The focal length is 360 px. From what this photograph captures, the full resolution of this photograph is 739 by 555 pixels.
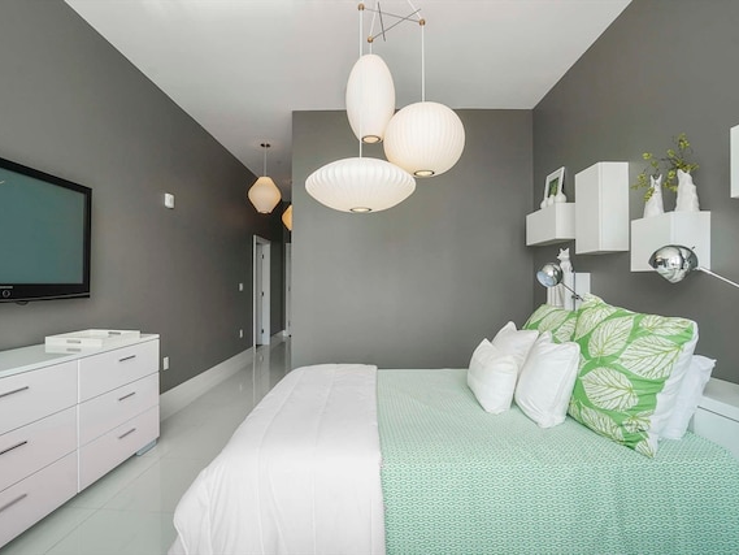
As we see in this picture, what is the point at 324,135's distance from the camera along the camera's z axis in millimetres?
3484

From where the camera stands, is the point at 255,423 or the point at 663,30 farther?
the point at 663,30

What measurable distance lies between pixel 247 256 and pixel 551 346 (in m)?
4.69

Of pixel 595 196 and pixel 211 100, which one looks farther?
pixel 211 100

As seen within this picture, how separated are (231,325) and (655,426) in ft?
14.9

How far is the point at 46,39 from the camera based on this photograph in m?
2.08

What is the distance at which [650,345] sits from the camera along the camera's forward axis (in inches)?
53.0

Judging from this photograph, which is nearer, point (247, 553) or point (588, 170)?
point (247, 553)

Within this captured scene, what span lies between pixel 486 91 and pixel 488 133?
1.41ft

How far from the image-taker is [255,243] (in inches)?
227

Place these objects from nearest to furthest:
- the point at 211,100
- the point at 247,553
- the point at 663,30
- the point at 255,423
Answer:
the point at 247,553 < the point at 255,423 < the point at 663,30 < the point at 211,100

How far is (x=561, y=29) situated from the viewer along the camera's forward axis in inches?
94.6

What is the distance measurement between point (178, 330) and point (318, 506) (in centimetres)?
289

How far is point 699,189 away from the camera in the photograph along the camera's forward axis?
1.73 m

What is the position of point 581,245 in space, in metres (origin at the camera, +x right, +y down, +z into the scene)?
(1.43, -0.22, 2.42)

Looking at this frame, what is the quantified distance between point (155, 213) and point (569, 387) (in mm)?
3358

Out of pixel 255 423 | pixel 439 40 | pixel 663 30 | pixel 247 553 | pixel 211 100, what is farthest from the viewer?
pixel 211 100

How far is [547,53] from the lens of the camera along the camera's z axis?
8.76 feet

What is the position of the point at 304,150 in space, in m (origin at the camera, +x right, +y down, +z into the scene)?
(-0.63, -1.24, 3.48)

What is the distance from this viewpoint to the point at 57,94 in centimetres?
217

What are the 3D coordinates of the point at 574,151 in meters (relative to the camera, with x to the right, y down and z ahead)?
(1.60, -0.99, 2.80)

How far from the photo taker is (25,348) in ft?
6.36

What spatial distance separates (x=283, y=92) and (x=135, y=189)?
1488 millimetres
